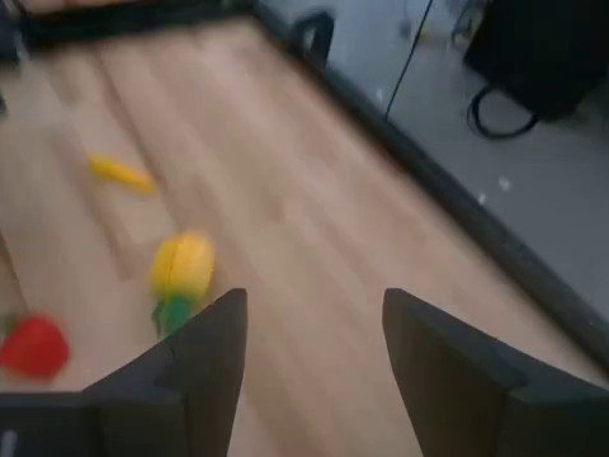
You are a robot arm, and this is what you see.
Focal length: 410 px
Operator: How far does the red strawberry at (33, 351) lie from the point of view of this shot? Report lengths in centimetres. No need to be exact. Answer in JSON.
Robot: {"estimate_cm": 28}
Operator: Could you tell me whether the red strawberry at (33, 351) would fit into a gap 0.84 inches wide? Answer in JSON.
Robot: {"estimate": false}
